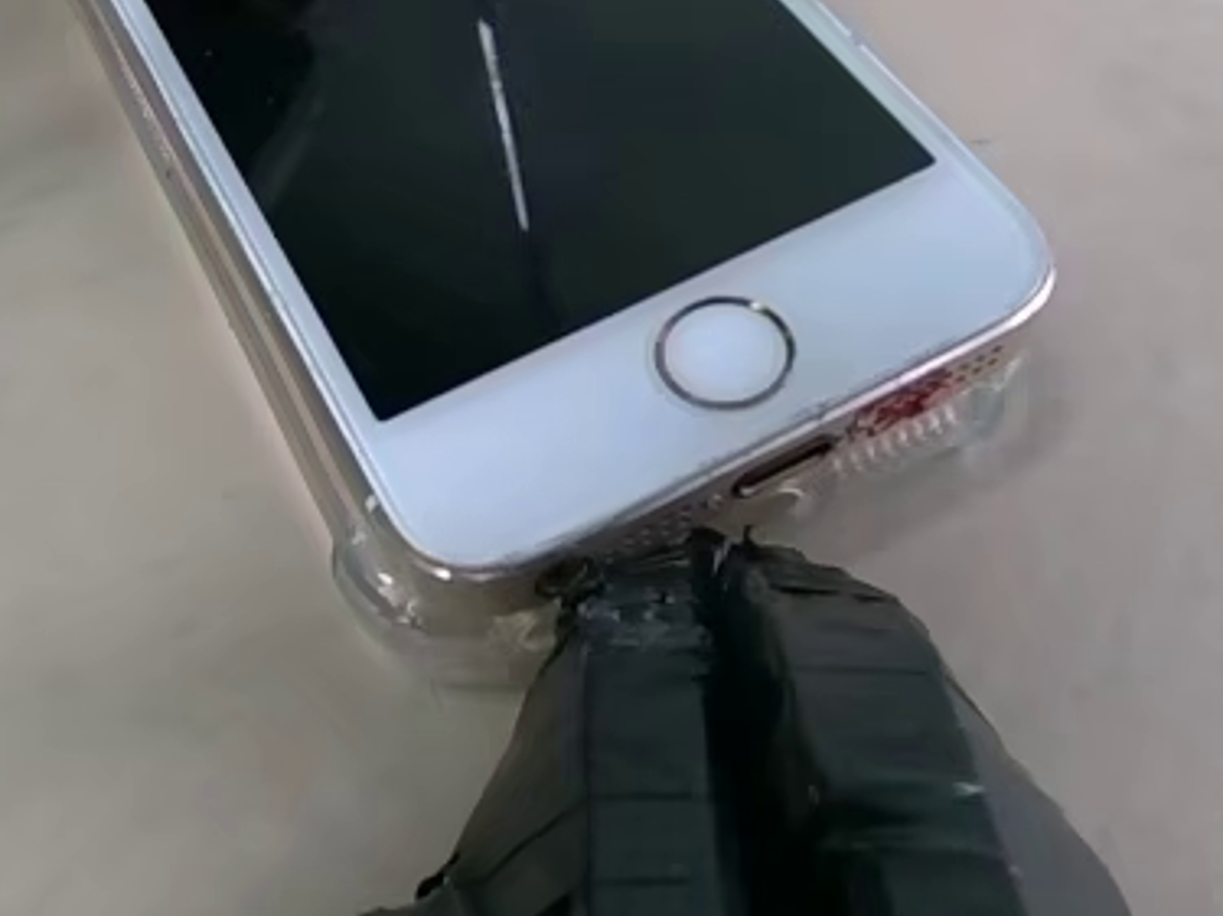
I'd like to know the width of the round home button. To fit around the round home button, the fingers should spread 1.0 centimetres.
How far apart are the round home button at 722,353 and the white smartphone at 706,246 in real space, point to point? The white smartphone at 706,246 lies at a distance from the round home button at 722,353 of about 1.1 centimetres.
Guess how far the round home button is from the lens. The distance from the camera to the round home button is 10.2 centimetres.
